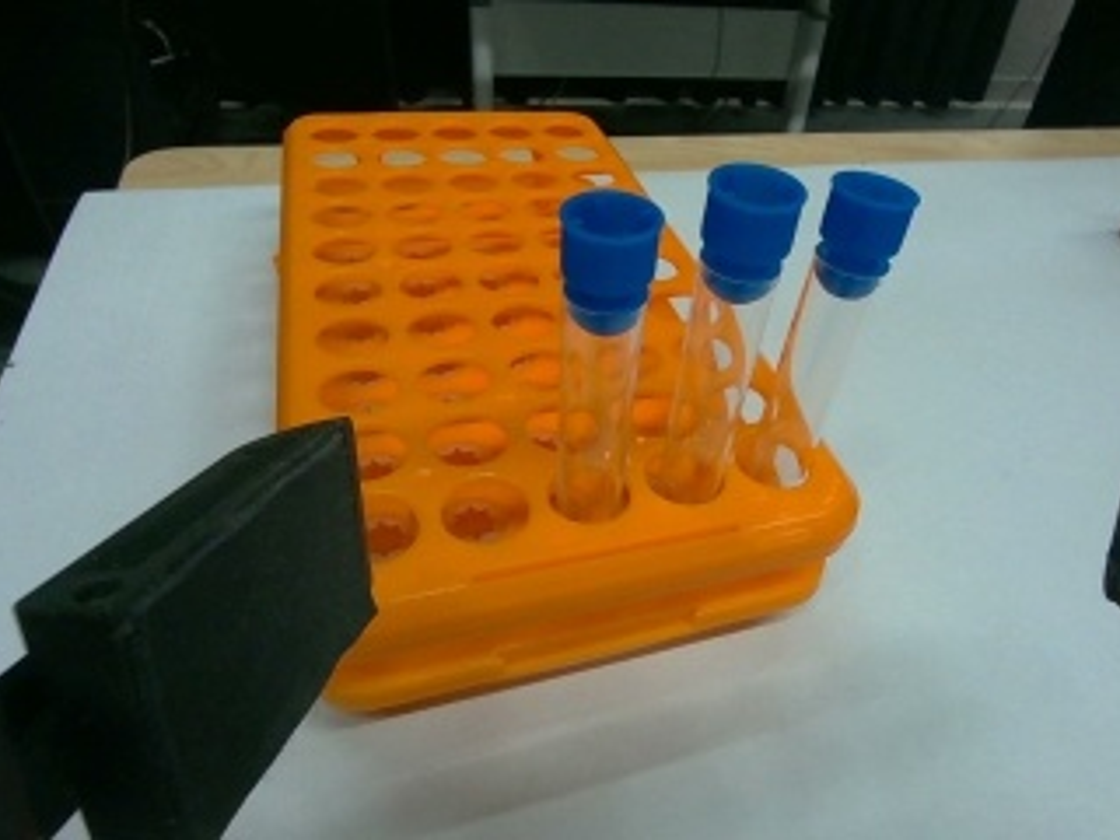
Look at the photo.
Prompt: Check this for me: is the blue cap at [610, 218] wider than 2.8 cm? Answer in JSON.
Response: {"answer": false}

Prompt: With the blue-capped tube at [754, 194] as reference, answer right or left: where is the orange rack at [523, 593] in the image? Answer in JSON.
Response: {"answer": "left"}

Prompt: In the image, is the blue cap at [610, 218] up or down from the orange rack at [523, 593]? Answer in JSON.
Response: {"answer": "up"}

Prompt: On the screen, to get to the orange rack at [523, 593], which vertical direction does the blue-capped tube need to take? Answer in JSON.
Response: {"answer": "down"}

